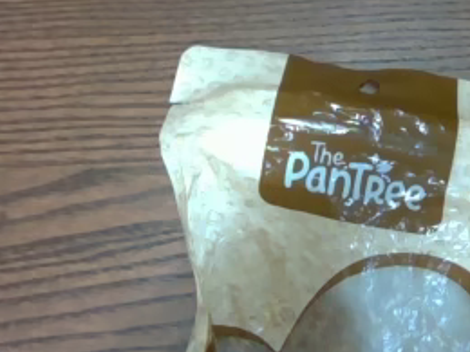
How far is the snack bag seen at (367,261) from me, looking through this camera? 21.1cm
What depth would a depth sensor at the camera report for the surface at (234,244)? 21.0cm
Distance of the surface at (136,38) relative to the snack bag seen at (367,261)? 13.3cm
What distance is there between the surface at (369,66) and the surface at (208,237)? 9.6cm
distance camera the surface at (369,66) 23.5cm
What's the distance between the surface at (234,244) and the surface at (339,69)? 8.0cm
From where the camera is, is the surface at (208,237) the more distant one compared to the surface at (136,38)? nope
How far is the surface at (339,69) from me, looking through this camera? 22.9cm
